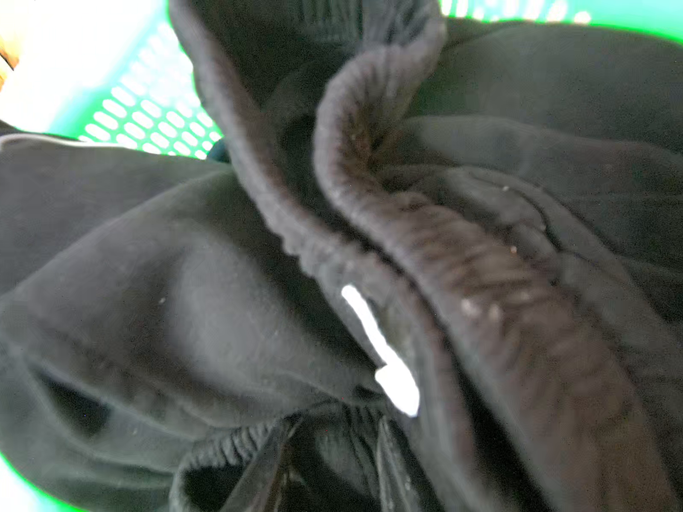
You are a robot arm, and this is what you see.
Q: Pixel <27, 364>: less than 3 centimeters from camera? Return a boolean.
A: false
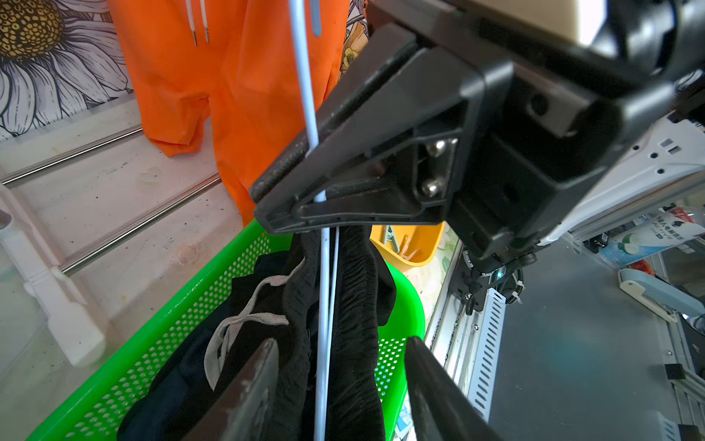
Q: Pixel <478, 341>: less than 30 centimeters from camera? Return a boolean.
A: false
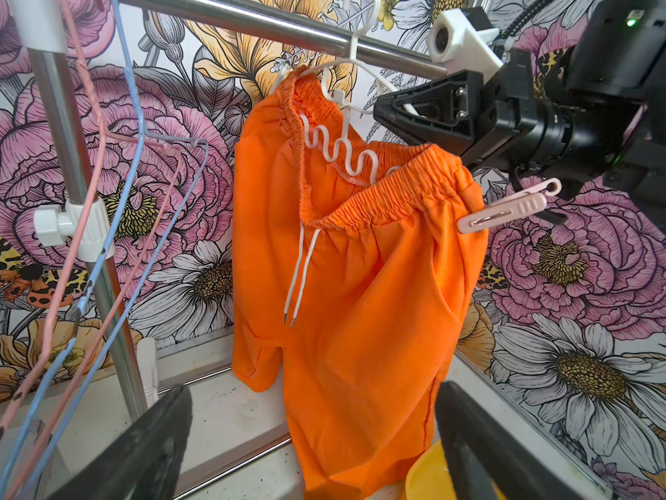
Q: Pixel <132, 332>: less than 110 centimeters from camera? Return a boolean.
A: true
